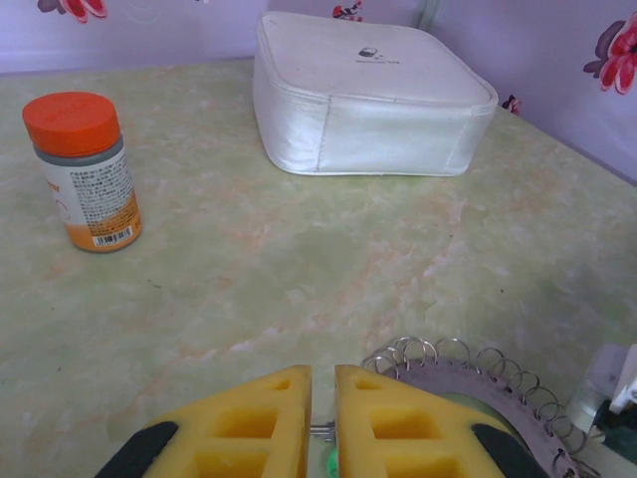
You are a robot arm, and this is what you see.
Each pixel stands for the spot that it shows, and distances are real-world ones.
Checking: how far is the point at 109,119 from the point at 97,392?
Around 16.8 centimeters.

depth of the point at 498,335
Around 31.1 centimeters.

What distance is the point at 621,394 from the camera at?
Around 14.6 centimeters.

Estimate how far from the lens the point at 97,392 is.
Around 23.1 centimeters.

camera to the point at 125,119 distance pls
Around 43.8 centimeters.

